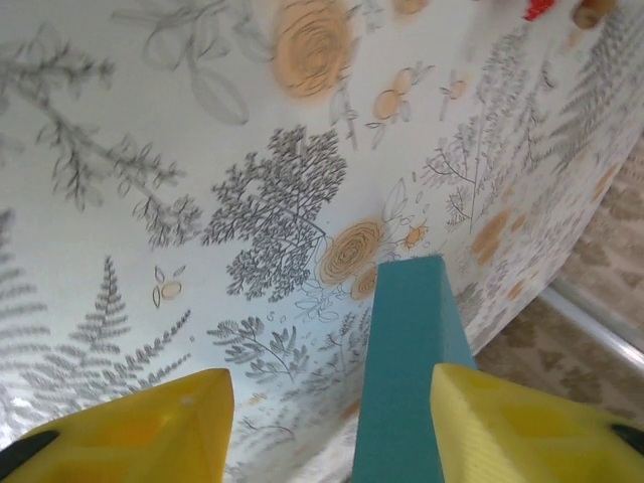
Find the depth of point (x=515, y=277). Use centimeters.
It's 50.7 cm away.
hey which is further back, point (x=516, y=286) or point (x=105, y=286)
Point (x=516, y=286), I'd say.
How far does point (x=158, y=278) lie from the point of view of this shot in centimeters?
That's 12.8 cm.
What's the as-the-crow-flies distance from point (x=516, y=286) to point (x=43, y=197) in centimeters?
57.3 cm or so.
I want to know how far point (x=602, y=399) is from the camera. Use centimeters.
69.5 cm, roughly.
